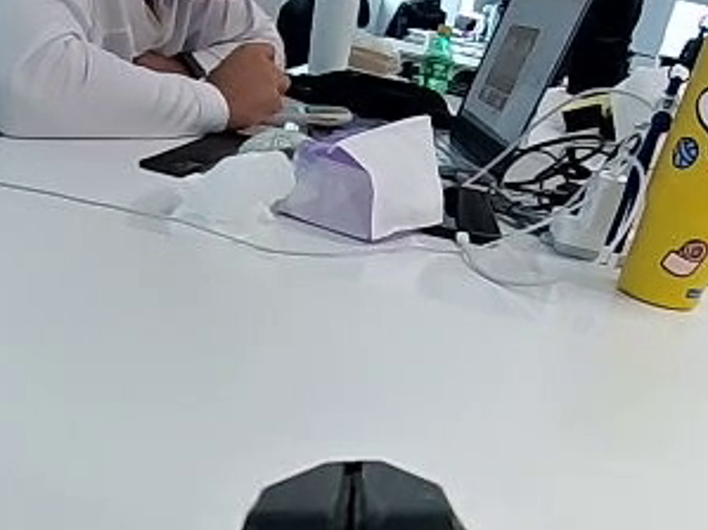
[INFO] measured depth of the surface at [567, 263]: 26.9 inches
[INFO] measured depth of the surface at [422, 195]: 26.7 inches
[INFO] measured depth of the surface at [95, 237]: 19.8 inches
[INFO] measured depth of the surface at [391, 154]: 25.4 inches
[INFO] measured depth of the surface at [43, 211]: 21.0 inches
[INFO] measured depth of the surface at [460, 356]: 16.8 inches
